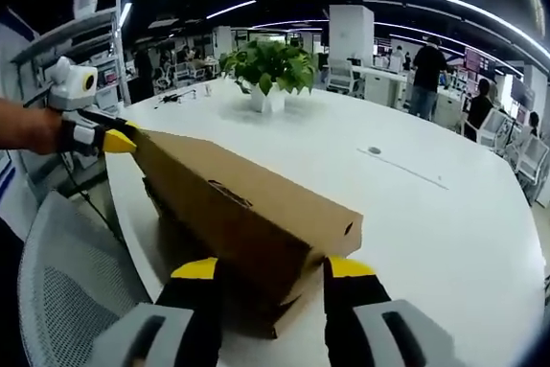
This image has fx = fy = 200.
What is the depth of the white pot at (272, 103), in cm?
81.8
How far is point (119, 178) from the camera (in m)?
0.45
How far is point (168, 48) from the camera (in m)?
5.17
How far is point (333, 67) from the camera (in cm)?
304.3
